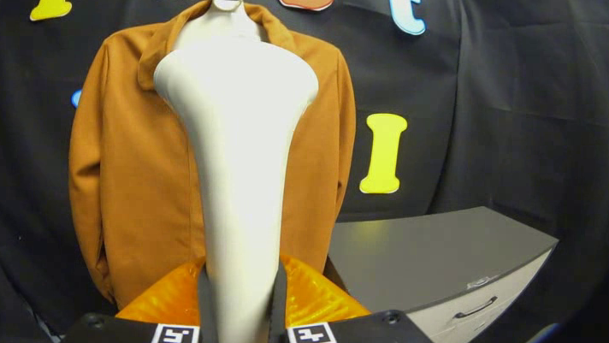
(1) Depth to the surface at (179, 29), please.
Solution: Approx. 31.0 cm.
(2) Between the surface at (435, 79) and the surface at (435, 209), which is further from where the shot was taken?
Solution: The surface at (435, 209).
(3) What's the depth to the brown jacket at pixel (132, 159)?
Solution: Approx. 32.9 cm.
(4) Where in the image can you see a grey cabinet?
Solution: (444, 253)
